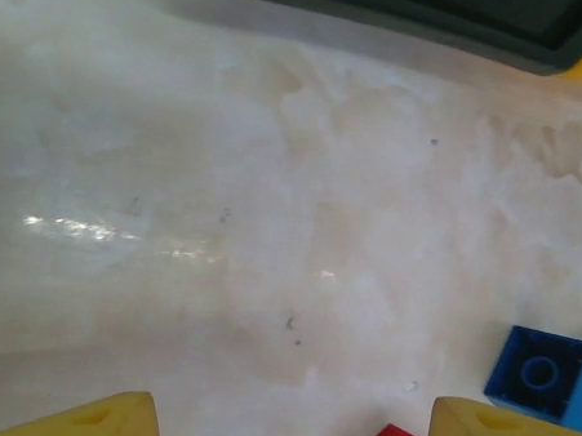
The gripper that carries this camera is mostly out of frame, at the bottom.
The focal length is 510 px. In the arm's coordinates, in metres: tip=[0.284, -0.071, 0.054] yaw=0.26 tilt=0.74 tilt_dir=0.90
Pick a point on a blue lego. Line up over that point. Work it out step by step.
Blue lego: at (551, 378)
Where the gripper would land: (195, 365)
Error right in the image ≈ 0.132 m
Error up in the image ≈ -0.023 m
Image right, in the arm's axes = (cos(yaw), sin(yaw)) = (cos(0.26), sin(0.26)) = (0.966, 0.257)
Image up, in the arm's axes = (-sin(yaw), cos(yaw)) = (-0.257, 0.966)
Move = error right · image right + error up · image up = 0.132 · (0.966, 0.257) + (-0.023) · (-0.257, 0.966) = (0.133, 0.012) m
New position = tip + move = (0.284, -0.071) + (0.133, 0.012) = (0.417, -0.059) m
Length of the move = √(0.133² + 0.012²) = 0.134 m
Lined up to begin with (within 0.02 m)? 0.134 ≥ 0.02, so no
